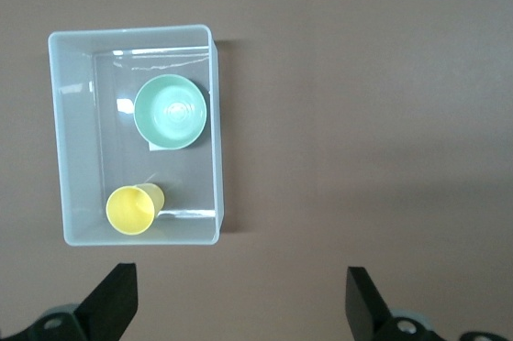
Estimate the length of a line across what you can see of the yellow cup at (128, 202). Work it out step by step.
True size ≈ 7.3 cm
Edges: (113, 192), (153, 219)
Apparent size = sqrt((153 - 113)^2 + (219 - 192)^2) = 48 px
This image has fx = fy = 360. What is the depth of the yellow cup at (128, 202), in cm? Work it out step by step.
Distance = focal length * true size / apparent size = 360 * 7.3 / 48 = 54.8 cm
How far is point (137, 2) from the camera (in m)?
0.603
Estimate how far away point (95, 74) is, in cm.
61.9
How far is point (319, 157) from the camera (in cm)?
60.9
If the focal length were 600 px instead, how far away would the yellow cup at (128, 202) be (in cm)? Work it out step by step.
Distance = focal length * true size / apparent size = 600 * 7.3 / 48 = 91.2 cm
